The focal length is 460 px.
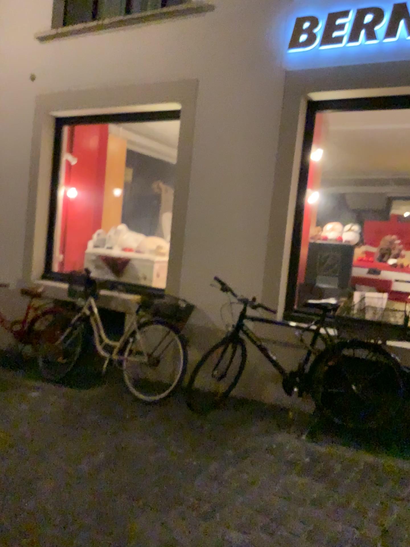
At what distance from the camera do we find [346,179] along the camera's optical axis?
12.6 ft

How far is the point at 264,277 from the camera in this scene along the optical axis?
3.98 m

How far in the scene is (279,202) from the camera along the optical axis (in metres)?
3.88

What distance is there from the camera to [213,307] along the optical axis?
418 centimetres

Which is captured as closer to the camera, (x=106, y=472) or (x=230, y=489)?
(x=230, y=489)

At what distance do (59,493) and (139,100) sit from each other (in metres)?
3.56

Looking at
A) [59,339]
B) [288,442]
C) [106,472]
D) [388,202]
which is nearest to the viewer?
[106,472]

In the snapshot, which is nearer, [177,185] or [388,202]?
[388,202]

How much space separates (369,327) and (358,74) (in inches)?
77.2

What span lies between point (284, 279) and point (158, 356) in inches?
58.2

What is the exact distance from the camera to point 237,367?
397 cm

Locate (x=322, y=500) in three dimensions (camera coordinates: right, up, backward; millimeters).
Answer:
(651, -1278, -2520)

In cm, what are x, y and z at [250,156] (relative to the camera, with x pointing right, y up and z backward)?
(40, 98, -402)

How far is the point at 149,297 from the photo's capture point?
4473 mm

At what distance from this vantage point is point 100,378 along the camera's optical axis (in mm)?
4664

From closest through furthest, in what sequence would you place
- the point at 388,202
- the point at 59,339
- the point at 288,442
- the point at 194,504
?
the point at 194,504 → the point at 288,442 → the point at 388,202 → the point at 59,339

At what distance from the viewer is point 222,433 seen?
3.39m

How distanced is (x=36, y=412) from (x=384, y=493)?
2645 millimetres

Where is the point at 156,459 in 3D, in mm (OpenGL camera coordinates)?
(-313, -1244, -2971)

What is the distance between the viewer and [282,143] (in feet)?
12.7

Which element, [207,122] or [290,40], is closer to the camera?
[290,40]

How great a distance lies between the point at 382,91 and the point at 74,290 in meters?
3.35

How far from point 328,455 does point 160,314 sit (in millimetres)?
1846
